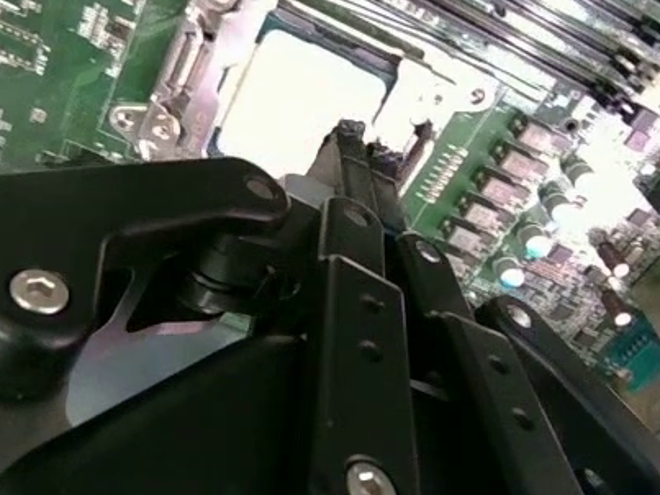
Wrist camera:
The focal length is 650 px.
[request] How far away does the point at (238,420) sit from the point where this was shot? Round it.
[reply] From the lens, the point at (238,420) is about 7 centimetres away.
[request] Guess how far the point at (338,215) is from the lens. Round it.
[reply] From where the picture was taken, the point at (338,215) is about 12 centimetres away.
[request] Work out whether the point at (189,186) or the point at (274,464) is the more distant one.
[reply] Given the point at (189,186) and the point at (274,464), the farther one from the lens is the point at (189,186).
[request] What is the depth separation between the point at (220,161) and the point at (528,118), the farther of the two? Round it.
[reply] The range offset of the point at (528,118) beyond the point at (220,161) is 9 centimetres.
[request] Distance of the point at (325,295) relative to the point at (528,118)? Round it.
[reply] The estimated distance from the point at (325,295) to the point at (528,118) is 13 centimetres.
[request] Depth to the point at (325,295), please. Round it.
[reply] Along the camera's viewing axis, the point at (325,295) is 9 centimetres out.
